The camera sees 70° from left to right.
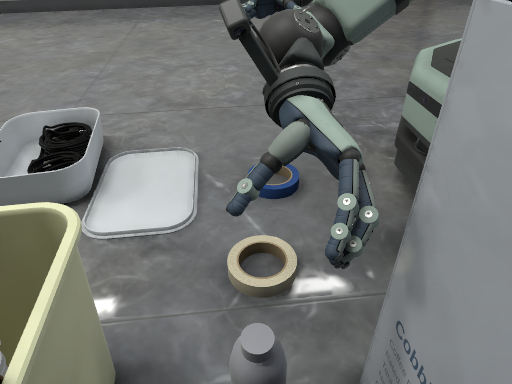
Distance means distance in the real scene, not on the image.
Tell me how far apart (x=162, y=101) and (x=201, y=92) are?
0.14 m

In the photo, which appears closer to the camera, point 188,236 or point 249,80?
point 188,236

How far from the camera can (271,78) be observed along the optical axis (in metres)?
0.32

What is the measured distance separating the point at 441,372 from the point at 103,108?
1.16 meters

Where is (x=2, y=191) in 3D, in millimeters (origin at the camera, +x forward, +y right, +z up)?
(693, -485, 1)

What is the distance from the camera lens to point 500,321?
195mm

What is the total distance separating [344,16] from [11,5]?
10.013 ft

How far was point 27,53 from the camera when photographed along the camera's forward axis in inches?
67.17

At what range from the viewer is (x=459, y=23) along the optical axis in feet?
6.66

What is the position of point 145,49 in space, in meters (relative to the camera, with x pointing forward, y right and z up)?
(1.721, -0.525, 0.677)

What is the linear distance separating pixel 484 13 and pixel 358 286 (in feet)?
1.47

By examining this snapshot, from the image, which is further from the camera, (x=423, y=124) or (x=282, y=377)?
(x=423, y=124)

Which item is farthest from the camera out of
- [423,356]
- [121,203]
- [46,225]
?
[121,203]

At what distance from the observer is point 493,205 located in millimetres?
193

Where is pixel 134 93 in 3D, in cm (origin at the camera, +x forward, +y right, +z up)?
(125.7, -42.2, 34.2)

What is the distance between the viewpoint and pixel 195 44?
177.7cm

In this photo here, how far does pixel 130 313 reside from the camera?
0.53 meters

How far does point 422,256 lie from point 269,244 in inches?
14.14

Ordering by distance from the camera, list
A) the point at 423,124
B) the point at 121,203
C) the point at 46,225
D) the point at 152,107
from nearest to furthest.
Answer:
the point at 46,225
the point at 423,124
the point at 121,203
the point at 152,107

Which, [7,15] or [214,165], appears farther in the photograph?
[7,15]

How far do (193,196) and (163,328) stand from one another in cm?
29.6

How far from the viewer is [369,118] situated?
1056mm

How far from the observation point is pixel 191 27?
82.20 inches
